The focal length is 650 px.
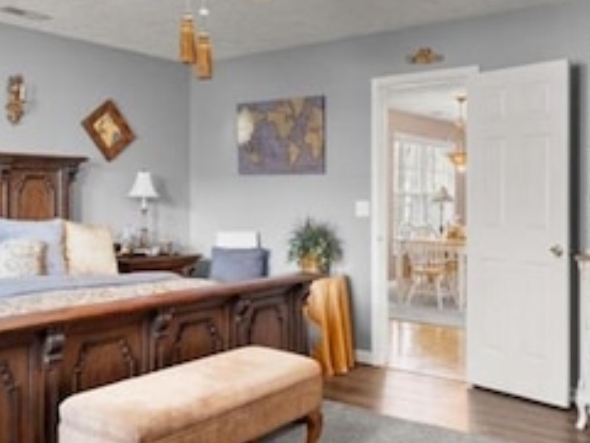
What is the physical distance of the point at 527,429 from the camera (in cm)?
366

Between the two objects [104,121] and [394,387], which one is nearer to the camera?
[394,387]

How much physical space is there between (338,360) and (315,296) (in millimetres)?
514

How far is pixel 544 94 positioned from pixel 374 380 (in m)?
2.30

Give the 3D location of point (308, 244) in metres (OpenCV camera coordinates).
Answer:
(0.13, 0.19, 5.33)

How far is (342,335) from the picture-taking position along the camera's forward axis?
5.03m

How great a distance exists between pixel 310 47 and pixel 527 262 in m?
2.58

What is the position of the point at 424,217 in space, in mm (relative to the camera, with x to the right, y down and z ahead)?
(1931, -60, 9500)

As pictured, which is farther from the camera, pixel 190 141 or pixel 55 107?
pixel 190 141

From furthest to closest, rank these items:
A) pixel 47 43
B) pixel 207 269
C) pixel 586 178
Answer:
pixel 207 269
pixel 47 43
pixel 586 178

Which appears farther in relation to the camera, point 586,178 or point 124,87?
point 124,87

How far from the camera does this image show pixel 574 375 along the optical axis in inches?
159

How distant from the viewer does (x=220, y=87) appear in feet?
20.0

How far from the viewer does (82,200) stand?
5.46 metres

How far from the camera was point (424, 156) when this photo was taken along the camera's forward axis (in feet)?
31.1

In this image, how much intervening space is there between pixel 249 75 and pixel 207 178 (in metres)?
1.06

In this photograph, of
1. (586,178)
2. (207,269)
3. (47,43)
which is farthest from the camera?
(207,269)

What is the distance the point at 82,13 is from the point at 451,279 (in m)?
5.27

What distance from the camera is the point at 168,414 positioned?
91.2 inches

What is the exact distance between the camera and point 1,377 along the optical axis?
2.41m

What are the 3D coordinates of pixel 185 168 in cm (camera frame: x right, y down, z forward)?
(-102, -51, 630)

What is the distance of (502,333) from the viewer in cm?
428

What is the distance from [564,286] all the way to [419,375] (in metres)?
1.37
